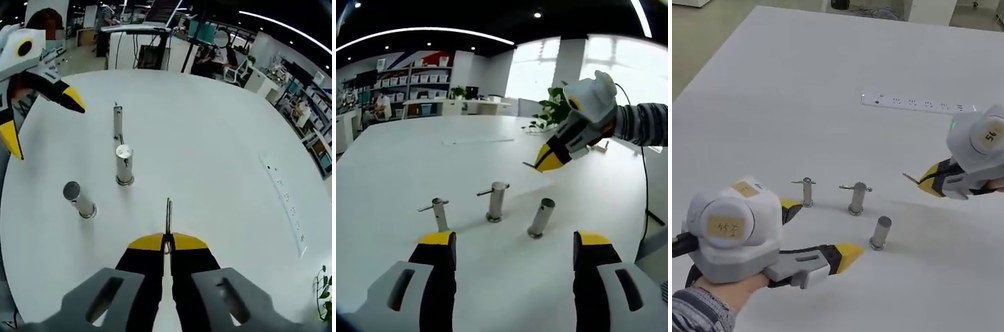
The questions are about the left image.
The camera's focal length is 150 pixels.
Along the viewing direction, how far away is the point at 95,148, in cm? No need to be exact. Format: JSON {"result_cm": 22}
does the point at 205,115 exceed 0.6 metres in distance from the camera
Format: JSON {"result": false}
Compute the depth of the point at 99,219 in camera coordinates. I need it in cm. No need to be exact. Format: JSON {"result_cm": 16}
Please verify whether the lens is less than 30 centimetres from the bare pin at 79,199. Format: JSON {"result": true}
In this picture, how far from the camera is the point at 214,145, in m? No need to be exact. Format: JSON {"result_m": 0.30}
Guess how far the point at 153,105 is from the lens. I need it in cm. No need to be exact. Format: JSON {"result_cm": 33}
